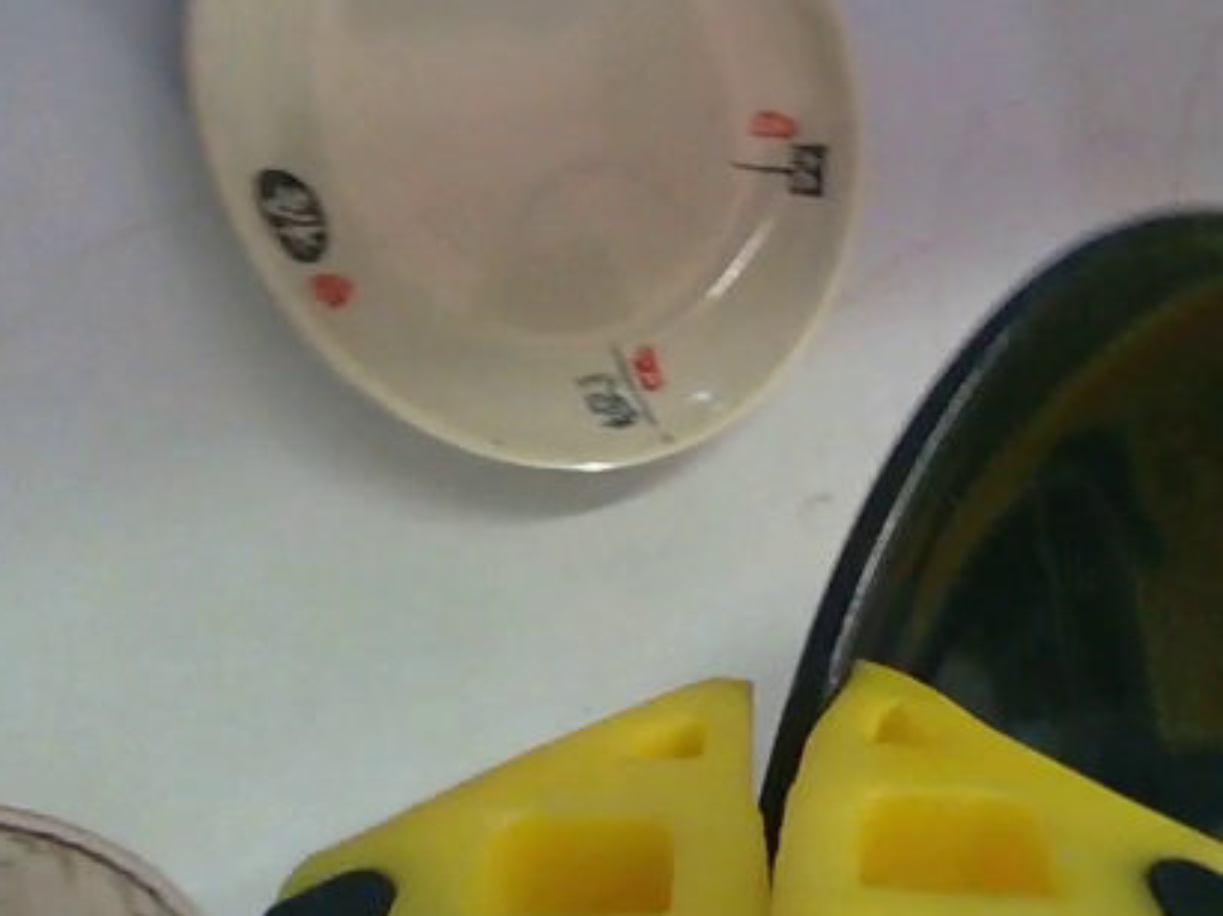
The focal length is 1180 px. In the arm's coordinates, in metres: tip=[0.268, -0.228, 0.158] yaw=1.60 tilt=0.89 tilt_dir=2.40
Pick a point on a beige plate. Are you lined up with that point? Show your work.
Beige plate: at (526, 79)
Where the gripper would land, going straight down: (233, 604)
Gap right in the picture ≈ 0.051 m
Gap up in the picture ≈ 0.103 m
Picture right, in the arm's axes = (cos(yaw), sin(yaw)) = (cos(1.60), sin(1.60)) = (-0.029, 1.000)
Picture up, in the arm's axes = (-sin(yaw), cos(yaw)) = (-1.000, -0.029)
Move = gap right × picture right + gap up × picture up = 0.051 × (-0.029, 1.000) + 0.103 × (-1.000, -0.029) = (-0.104, 0.048) m
New position = tip + move = (0.268, -0.228) + (-0.104, 0.048) = (0.164, -0.180) m
Distance to move = √((-0.104)² + 0.048²) = 0.115 m
Lined up (within 0.02 m)? 0.115 ≥ 0.02, so no
